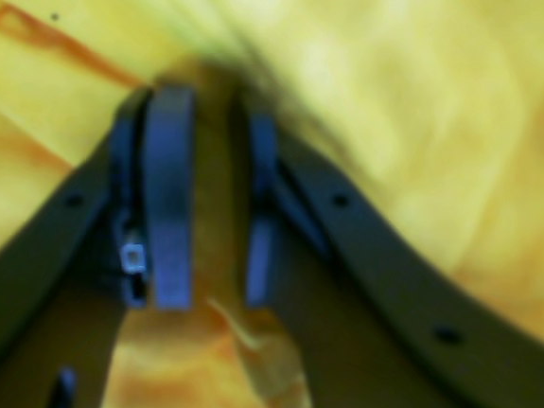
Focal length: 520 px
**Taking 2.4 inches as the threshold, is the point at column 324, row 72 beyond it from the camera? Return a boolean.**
True

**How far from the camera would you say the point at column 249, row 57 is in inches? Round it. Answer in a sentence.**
The photo places the point at column 249, row 57 at a depth of 4 inches.

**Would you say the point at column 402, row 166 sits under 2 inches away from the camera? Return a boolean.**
False

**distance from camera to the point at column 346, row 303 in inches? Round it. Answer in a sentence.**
From the viewpoint of this photo, the point at column 346, row 303 is 3 inches away.

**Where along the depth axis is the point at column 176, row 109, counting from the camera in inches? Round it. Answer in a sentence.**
Along the camera's viewing axis, the point at column 176, row 109 is 4 inches out.

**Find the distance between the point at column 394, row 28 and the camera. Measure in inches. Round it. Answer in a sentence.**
The depth of the point at column 394, row 28 is 4 inches.

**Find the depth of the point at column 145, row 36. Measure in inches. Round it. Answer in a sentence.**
From the lens, the point at column 145, row 36 is about 4 inches away.

